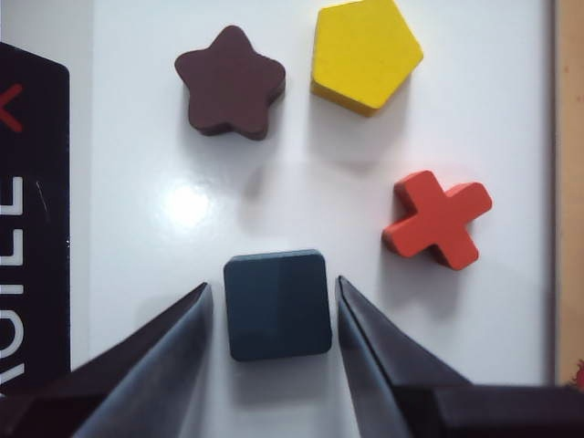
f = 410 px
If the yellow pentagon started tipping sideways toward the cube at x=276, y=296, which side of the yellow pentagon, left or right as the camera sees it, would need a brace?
left

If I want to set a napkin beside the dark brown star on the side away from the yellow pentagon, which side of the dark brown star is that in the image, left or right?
left

